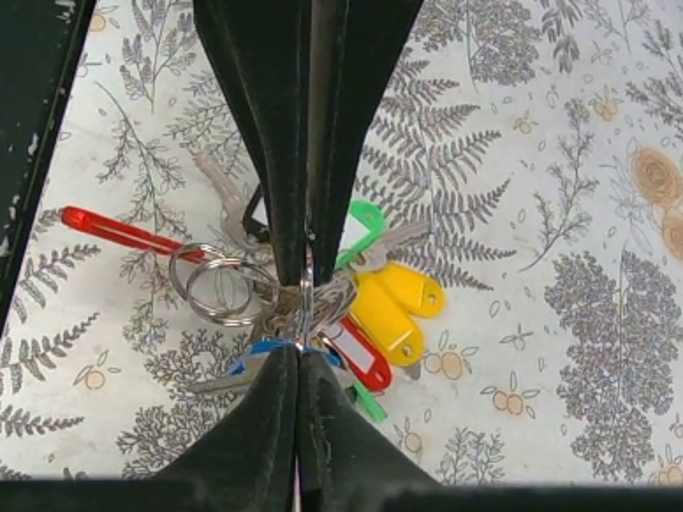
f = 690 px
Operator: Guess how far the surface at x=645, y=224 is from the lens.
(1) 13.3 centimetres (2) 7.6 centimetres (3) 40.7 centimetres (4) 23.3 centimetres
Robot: 3
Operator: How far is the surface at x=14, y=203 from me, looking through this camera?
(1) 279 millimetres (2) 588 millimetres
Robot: 1
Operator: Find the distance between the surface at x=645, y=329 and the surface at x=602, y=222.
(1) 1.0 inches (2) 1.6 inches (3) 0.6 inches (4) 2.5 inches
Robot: 4
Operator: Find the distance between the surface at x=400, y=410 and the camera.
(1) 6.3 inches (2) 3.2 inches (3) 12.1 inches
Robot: 3
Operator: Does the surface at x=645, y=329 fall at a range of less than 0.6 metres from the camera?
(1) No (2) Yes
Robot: 2
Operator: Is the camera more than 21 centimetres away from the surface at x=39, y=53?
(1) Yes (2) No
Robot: 1
